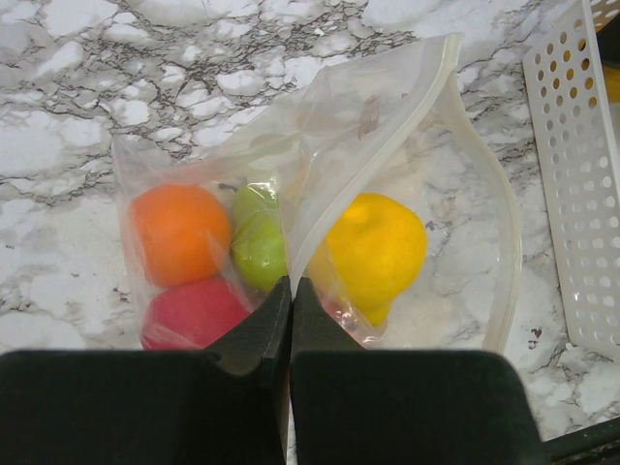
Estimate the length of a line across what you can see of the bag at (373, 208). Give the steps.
Real span ≈ 33.4 cm
Endpoints: (124, 246), (508, 188)
Apparent span = √((508 − 124)² + (246 − 188)²) = 388 px
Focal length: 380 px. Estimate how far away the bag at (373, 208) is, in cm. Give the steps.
Depth = focal length × real span ÷ apparent span = 380 × 33.4 ÷ 388 = 32.7 cm
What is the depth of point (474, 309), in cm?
33.2
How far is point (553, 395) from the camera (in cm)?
33.5
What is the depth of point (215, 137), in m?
0.32
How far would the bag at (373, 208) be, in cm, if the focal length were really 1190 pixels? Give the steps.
Depth = focal length × real span ÷ apparent span = 1190 × 33.4 ÷ 388 = 102.4 cm
